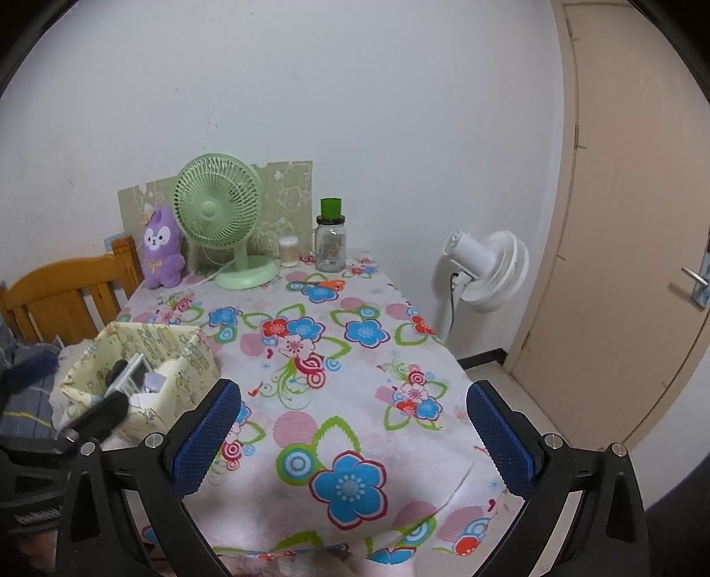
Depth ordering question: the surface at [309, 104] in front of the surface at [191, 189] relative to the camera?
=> No.
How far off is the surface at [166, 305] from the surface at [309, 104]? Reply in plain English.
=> They're about 0.632 m apart.
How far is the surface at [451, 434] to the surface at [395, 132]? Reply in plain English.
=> Around 0.765 m, point to point.
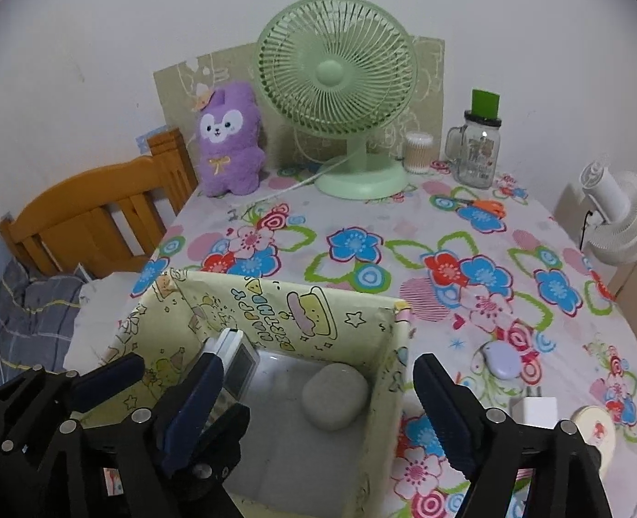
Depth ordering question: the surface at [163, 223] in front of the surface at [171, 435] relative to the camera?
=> No.
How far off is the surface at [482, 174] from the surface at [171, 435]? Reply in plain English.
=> They're about 0.555 m apart.
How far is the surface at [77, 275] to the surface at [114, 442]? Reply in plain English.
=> Around 0.963 m, point to point.
